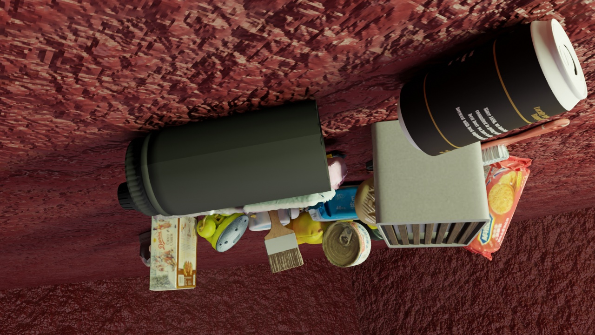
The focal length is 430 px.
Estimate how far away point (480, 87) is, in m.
0.312
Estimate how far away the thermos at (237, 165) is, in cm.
40.8
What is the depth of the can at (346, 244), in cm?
81.2
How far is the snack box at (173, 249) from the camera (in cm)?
69.1
